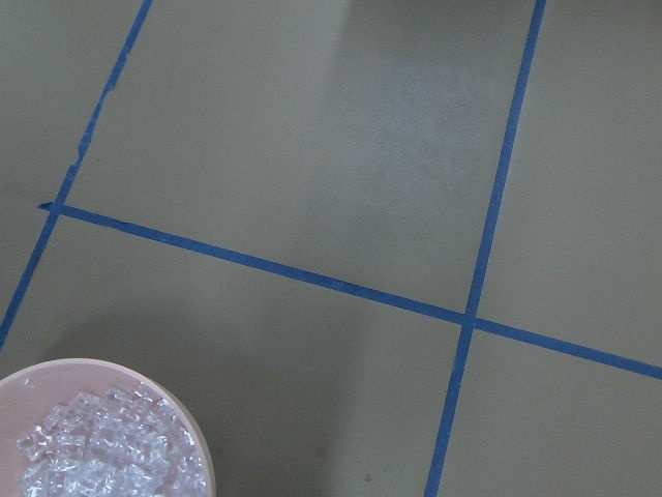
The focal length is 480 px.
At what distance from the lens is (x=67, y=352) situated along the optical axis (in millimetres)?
429

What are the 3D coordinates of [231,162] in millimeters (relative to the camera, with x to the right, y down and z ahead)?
(-99, -83, 468)

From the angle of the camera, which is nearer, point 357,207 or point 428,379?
point 428,379

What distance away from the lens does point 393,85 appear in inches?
19.00

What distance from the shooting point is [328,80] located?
1.596 feet

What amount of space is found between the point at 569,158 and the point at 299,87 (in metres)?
0.273

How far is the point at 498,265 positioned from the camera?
0.436 meters

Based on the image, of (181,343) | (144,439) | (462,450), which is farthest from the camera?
(181,343)

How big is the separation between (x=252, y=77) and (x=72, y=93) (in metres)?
0.186

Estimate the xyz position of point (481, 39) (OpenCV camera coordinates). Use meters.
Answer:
(0.154, -0.213, 0.493)

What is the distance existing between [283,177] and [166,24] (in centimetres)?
21.9

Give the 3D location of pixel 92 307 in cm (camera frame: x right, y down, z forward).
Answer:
(-21.9, 5.5, 43.8)

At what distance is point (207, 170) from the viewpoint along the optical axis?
466 mm

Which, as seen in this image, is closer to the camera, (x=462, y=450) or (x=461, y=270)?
(x=462, y=450)

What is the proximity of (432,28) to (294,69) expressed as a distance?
5.94 inches

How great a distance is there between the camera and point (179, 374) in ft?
1.382

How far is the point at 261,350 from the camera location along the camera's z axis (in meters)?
0.424

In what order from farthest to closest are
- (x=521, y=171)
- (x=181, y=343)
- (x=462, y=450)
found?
(x=521, y=171) → (x=181, y=343) → (x=462, y=450)

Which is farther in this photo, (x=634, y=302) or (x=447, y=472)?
(x=634, y=302)

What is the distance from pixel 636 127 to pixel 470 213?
18.8cm

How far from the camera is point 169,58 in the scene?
49.8cm

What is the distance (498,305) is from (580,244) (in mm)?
97

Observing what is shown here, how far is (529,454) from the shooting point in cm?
39.8
